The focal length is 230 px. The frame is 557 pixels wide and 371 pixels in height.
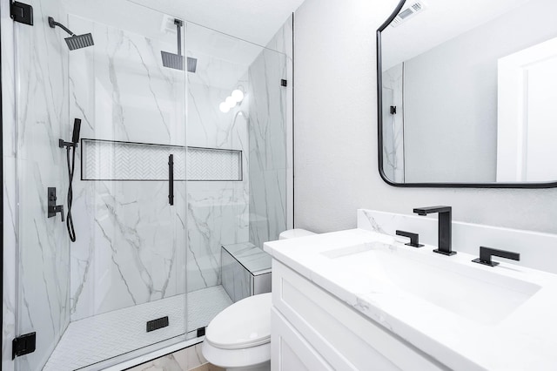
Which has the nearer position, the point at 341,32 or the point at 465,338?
the point at 465,338

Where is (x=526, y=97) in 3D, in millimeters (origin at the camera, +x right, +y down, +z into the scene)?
(720, -254, 671)

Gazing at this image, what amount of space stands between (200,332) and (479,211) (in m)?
1.70

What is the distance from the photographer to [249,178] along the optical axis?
222 cm

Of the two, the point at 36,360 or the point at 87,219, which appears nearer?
the point at 36,360

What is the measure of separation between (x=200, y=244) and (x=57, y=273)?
36.2 inches

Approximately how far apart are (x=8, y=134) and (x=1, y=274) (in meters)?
0.64

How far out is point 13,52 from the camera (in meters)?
1.11

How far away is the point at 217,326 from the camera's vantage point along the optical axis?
3.42 ft

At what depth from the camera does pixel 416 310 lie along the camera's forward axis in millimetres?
407

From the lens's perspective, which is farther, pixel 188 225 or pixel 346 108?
pixel 188 225

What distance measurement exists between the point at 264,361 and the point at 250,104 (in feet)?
6.41

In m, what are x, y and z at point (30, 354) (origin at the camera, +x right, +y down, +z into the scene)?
(-1.26, 0.86, 1.18)

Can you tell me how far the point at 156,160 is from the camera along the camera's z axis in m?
1.88

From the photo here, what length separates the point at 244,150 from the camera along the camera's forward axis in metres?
2.22

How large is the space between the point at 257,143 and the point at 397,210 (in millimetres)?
1458

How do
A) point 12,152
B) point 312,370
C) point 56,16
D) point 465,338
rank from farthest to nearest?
point 56,16, point 12,152, point 312,370, point 465,338

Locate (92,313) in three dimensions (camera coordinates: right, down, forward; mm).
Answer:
(-1377, 951, 1712)

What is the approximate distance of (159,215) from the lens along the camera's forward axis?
1902mm

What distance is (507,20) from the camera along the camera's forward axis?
0.70 metres

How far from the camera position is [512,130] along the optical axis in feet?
2.28

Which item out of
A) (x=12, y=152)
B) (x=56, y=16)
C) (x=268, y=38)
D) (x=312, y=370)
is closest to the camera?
(x=312, y=370)

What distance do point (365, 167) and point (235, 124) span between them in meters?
1.41
